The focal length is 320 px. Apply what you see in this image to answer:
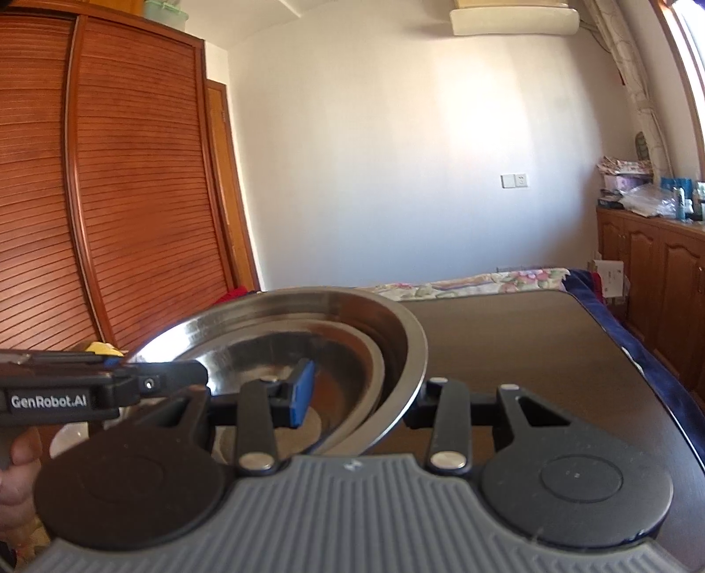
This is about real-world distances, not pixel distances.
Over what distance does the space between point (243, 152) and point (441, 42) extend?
5.183 feet

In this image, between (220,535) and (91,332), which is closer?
(220,535)

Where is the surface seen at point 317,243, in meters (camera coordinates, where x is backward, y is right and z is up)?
(-2.182, -0.268, 0.310)

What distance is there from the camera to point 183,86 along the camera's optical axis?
1.02 m

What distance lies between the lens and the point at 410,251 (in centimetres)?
202.0

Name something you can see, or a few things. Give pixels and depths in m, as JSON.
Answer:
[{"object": "smaller bowl", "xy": [353, 353], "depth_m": 0.151}, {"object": "basin", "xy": [397, 322], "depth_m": 0.140}]

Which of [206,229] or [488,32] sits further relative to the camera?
[488,32]

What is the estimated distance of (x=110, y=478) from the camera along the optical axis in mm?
42

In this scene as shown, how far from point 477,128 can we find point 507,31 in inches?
29.05

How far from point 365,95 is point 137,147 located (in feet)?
4.75

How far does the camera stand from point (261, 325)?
18.2 centimetres

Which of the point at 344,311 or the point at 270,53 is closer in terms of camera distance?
the point at 344,311

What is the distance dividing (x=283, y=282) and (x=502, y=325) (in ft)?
7.01

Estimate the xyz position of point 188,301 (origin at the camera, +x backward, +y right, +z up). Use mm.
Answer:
(-1109, -634, -44)

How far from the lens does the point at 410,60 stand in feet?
5.40

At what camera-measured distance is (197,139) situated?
3.758ft

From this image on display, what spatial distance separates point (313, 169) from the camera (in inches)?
80.08

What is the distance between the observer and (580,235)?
165.6 centimetres
